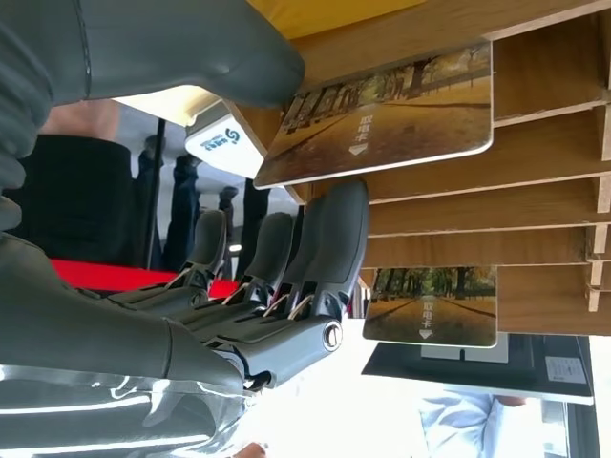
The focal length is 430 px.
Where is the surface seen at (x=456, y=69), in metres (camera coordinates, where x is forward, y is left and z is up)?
(0.116, -0.041, 0.044)

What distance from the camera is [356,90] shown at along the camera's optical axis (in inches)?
5.21

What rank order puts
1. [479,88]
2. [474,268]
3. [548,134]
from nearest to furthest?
[479,88], [548,134], [474,268]

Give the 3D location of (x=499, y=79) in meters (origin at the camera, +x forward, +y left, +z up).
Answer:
(0.140, -0.064, 0.049)

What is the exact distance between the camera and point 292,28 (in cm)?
14.7

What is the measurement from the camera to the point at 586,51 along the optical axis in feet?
0.424

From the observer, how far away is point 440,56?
0.124m

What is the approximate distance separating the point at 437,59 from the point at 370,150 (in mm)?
41

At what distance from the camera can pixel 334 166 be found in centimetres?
10.7

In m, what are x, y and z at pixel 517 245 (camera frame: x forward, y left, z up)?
(0.211, -0.105, -0.008)

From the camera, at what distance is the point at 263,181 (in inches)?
4.61

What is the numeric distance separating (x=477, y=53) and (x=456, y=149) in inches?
1.63

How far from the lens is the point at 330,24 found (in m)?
0.141

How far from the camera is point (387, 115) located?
0.114m

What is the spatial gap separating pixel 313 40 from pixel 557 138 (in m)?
0.095

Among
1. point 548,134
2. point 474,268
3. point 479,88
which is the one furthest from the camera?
point 474,268

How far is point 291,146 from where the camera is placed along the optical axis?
0.409 ft

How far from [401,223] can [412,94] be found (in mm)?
95

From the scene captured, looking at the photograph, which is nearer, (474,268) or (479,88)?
(479,88)

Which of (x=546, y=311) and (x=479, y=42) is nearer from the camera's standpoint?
(x=479, y=42)

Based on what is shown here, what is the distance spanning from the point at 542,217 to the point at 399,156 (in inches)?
4.36

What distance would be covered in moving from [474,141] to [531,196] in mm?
107
